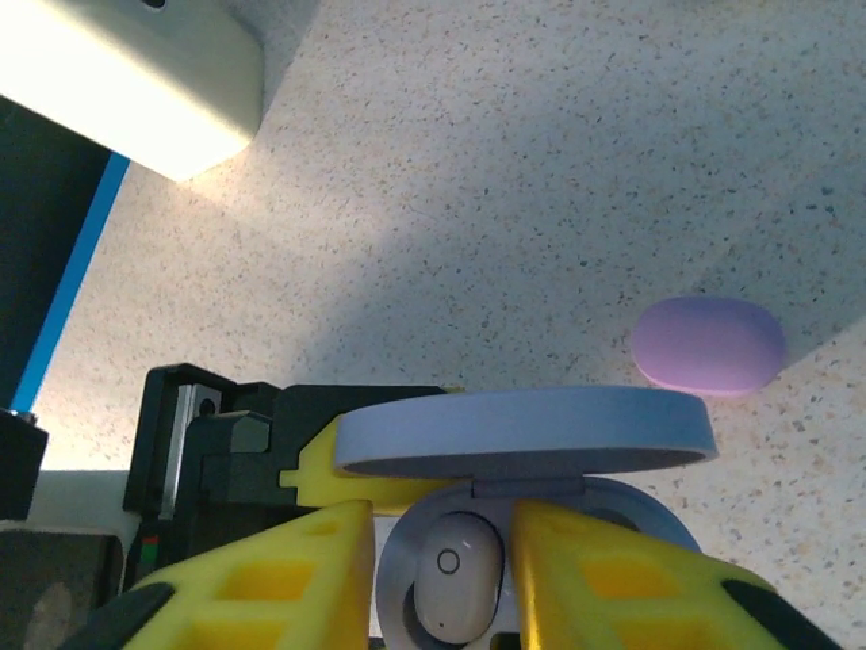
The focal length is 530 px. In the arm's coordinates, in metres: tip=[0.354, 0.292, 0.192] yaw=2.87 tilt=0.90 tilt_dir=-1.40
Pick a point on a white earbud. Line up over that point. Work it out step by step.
White earbud: at (458, 582)
Spot straight below the gripper: (442, 527)
Offset right in the picture ~ 0.002 m
Offset up in the picture ~ -0.009 m
Picture right, in the arm's axes = (cos(yaw), sin(yaw)) = (cos(2.87), sin(2.87)) = (-0.963, 0.268)
Picture up, in the arm's axes = (-sin(yaw), cos(yaw)) = (-0.268, -0.963)
Move = offset right * picture right + offset up * picture up = 0.002 * (-0.963, 0.268) + (-0.009) * (-0.268, -0.963) = (0.000, 0.009) m
New position = tip + move = (0.354, 0.292) + (0.000, 0.009) = (0.354, 0.301) m
Length of the move = sqrt(0.000**2 + 0.009**2) = 0.009 m
Lined up before the move (within 0.02 m)? 0.009 < 0.02, so yes
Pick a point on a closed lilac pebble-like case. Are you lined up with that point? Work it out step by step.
Closed lilac pebble-like case: at (707, 345)
Spot straight below the gripper: (442, 527)
Offset right in the picture ~ 0.045 m
Offset up in the picture ~ 0.067 m
Picture right, in the arm's axes = (cos(yaw), sin(yaw)) = (cos(2.87), sin(2.87)) = (-0.963, 0.268)
Picture up, in the arm's axes = (-sin(yaw), cos(yaw)) = (-0.268, -0.963)
Move = offset right * picture right + offset up * picture up = 0.045 * (-0.963, 0.268) + 0.067 * (-0.268, -0.963) = (-0.061, -0.052) m
New position = tip + move = (0.354, 0.292) + (-0.061, -0.052) = (0.293, 0.240) m
Length of the move = sqrt((-0.061)**2 + (-0.052)**2) = 0.080 m
Lined up (within 0.02 m)? 0.080 >= 0.02, so no
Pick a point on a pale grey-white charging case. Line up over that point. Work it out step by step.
Pale grey-white charging case: at (521, 431)
Spot straight below the gripper: (442, 527)
Offset right in the picture ~ 0.025 m
Offset up in the picture ~ 0.012 m
Picture right, in the arm's axes = (cos(yaw), sin(yaw)) = (cos(2.87), sin(2.87)) = (-0.963, 0.268)
Picture up, in the arm's axes = (-sin(yaw), cos(yaw)) = (-0.268, -0.963)
Move = offset right * picture right + offset up * picture up = 0.025 * (-0.963, 0.268) + 0.012 * (-0.268, -0.963) = (-0.027, -0.005) m
New position = tip + move = (0.354, 0.292) + (-0.027, -0.005) = (0.327, 0.287) m
Length of the move = sqrt((-0.027)**2 + (-0.005)**2) = 0.027 m
Lined up before the move (within 0.02 m)? 0.027 >= 0.02, so no
